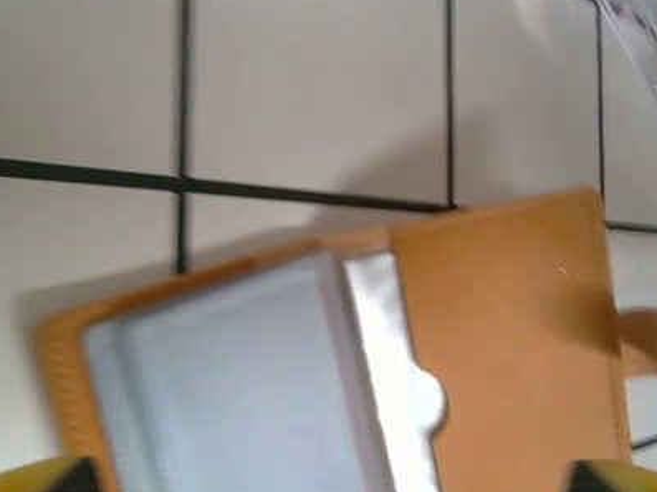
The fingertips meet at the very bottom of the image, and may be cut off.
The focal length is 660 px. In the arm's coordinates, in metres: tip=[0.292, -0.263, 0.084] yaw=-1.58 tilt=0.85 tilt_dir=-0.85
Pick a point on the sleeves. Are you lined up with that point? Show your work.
Sleeves: pixel (237, 448)
Where the gripper would land if lowered vertically: (137, 419)
Gap right in the picture ≈ 0.024 m
Gap up in the picture ≈ -0.010 m
Picture right, in the arm's axes = (cos(yaw), sin(yaw)) = (cos(-1.58), sin(-1.58)) = (-0.009, -1.000)
Picture up, in the arm's axes = (-sin(yaw), cos(yaw)) = (1.000, -0.009)
Move = gap right · picture right + gap up · picture up = 0.024 · (-0.009, -1.000) + (-0.010) · (1.000, -0.009) = (-0.010, -0.024) m
Target = tip + move = (0.292, -0.263) + (-0.010, -0.024) = (0.282, -0.287) m
Length of the move = √((-0.010)² + (-0.024)²) = 0.026 m
Lined up (within 0.02 m)? 0.026 ≥ 0.02, so no
